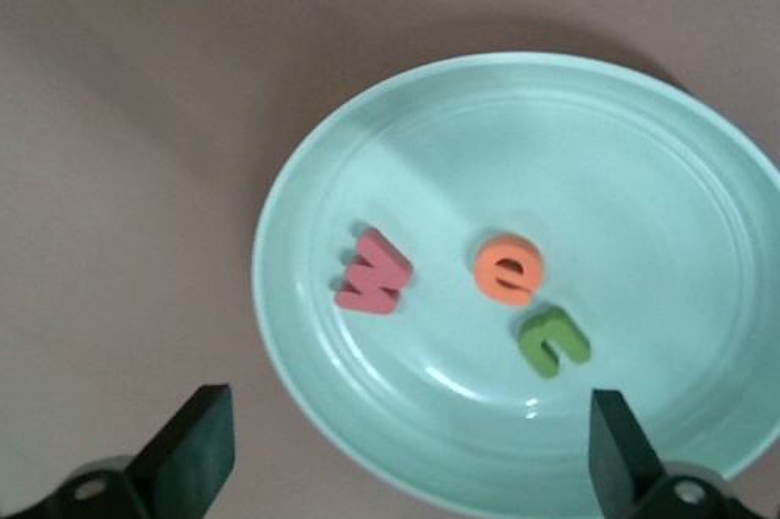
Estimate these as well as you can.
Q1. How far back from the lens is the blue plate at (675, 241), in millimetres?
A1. Its depth is about 213 millimetres.

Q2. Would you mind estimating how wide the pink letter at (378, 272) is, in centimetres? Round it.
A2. 2 centimetres or so.

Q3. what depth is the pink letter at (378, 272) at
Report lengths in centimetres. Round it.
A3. Roughly 23 centimetres.

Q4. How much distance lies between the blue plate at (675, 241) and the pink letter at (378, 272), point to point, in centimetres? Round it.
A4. They're about 11 centimetres apart.

